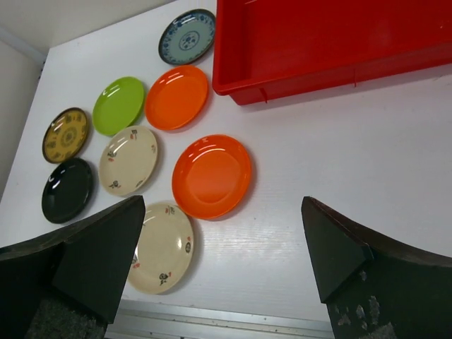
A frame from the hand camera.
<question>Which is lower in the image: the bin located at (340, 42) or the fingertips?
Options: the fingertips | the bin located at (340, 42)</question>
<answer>the fingertips</answer>
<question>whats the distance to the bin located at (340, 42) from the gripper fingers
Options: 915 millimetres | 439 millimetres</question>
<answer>439 millimetres</answer>
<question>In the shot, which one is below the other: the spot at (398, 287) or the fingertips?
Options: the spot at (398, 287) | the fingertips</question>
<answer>the spot at (398, 287)</answer>
